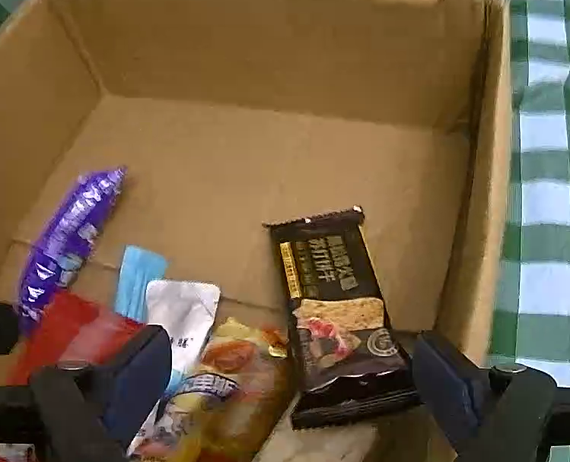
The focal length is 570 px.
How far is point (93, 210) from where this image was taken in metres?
0.306

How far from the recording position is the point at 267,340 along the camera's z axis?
0.262 metres

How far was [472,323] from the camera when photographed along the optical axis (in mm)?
155

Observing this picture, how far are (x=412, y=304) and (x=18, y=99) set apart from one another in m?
0.262

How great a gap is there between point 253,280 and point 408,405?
0.382 ft

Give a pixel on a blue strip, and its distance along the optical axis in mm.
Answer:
(141, 283), 293 mm

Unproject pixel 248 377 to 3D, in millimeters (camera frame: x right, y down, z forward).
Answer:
(-16, 64, 243)

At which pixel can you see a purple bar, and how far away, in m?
[71, 237], 0.301 m

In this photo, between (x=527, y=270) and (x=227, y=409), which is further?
(x=527, y=270)

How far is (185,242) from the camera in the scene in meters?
0.316

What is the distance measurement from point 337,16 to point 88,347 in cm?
20.6

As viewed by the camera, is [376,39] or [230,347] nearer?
[230,347]

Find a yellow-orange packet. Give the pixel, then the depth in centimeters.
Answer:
[223, 389], 23.8 centimeters

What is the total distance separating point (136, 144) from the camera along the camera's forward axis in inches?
14.36

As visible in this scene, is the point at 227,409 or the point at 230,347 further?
the point at 230,347

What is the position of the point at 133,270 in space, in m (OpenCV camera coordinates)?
(-0.081, 0.021, 0.296)

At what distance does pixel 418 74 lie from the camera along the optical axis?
0.964 feet

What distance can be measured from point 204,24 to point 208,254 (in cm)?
13.4

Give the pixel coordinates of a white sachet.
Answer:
(181, 313)

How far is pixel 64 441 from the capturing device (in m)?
0.070

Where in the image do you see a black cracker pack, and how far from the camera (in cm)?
(337,313), 23.7 cm

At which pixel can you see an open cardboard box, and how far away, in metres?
[269,32], 0.305 metres

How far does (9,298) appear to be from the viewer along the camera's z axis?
316mm
